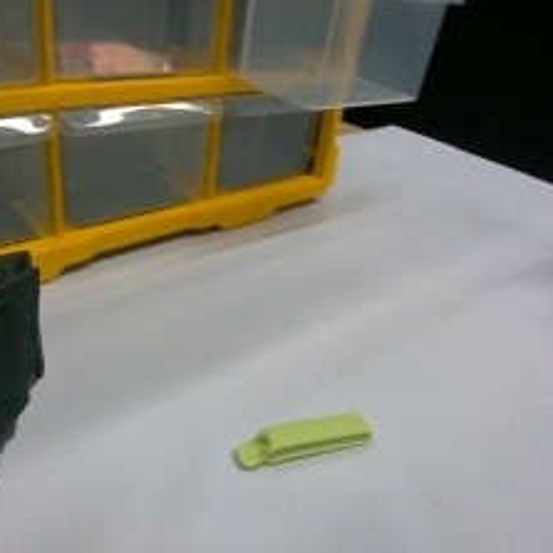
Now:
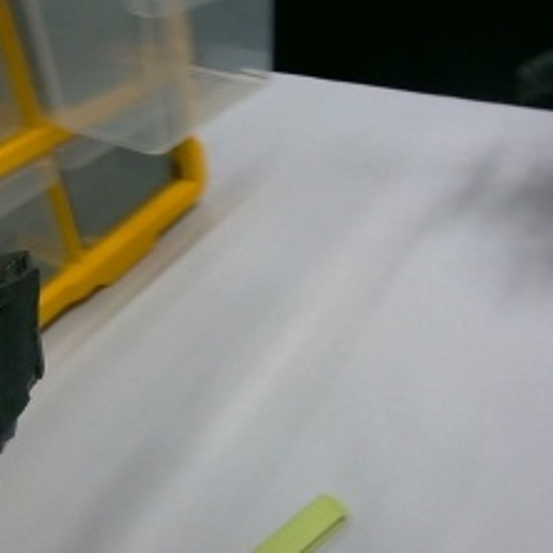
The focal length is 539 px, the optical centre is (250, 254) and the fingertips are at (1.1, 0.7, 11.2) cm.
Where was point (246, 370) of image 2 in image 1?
[319, 319]
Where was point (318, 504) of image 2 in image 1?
[347, 418]
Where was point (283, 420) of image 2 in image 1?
[339, 360]
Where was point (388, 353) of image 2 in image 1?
[448, 348]
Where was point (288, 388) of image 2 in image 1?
[351, 341]
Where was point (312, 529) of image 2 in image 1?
[334, 430]
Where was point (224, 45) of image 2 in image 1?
[387, 58]
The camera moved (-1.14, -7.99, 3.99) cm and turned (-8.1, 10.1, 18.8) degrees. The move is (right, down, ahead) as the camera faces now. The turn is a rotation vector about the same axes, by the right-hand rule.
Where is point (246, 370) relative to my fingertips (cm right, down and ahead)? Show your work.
In image 1: (319, 319)
Lens distortion: small
Without the rotation = (319, 319) rotated by (8.1, -10.1, -18.8) degrees = (230, 233)
Shift in y = 233 - 370 = -137 px
Pixels from centre = 233 - 254 = -21 px
Depth = (focal length * move down - pixels from centre * move ahead) / shift = (539 * (-7.99) - (-21) * 3.99) / (-137) = (-4306.61 - (-83.79)) / (-137) = -4222.82 / (-137) = 30.8 cm
Right of the camera = (x - centre x) * depth / focal length = (246 - 250) * 30.8 / 539 = -0.2 cm
Down from the camera = (y - centre y) * depth / focal length = (370 - 254) * 30.8 / 539 = 6.6 cm
Offset = (right, down, depth) - fingertips = (-0.2, 6.6, 30.8) - (1.1, 0.7, 11.2) = (-1.3, 5.9, 19.6) cm
Between the fingers? no
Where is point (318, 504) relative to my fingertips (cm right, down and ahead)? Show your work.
In image 1: (347, 418)
Lens distortion: small
Without the rotation = (347, 418) rotated by (8.1, -10.1, -18.8) degrees = (284, 314)
Shift in y = 314 - 504 = -190 px
Pixels from centre = 314 - 254 = 60 px
Depth = (focal length * move down - pixels from centre * move ahead) / shift = (539 * (-7.99) - 60 * 3.99) / (-190) = (-4306.61 - 239.4) / (-190) = -4546.01 / (-190) = 23.9 cm
Right of the camera = (x - centre x) * depth / focal length = (318 - 250) * 23.9 / 539 = 3.0 cm
Down from the camera = (y - centre y) * depth / focal length = (504 - 254) * 23.9 / 539 = 11.1 cm
Offset = (right, down, depth) - fingertips = (3.0, 11.1, 23.9) - (1.1, 0.7, 11.2) = (1.9, 10.4, 12.7) cm
Between the fingers? no
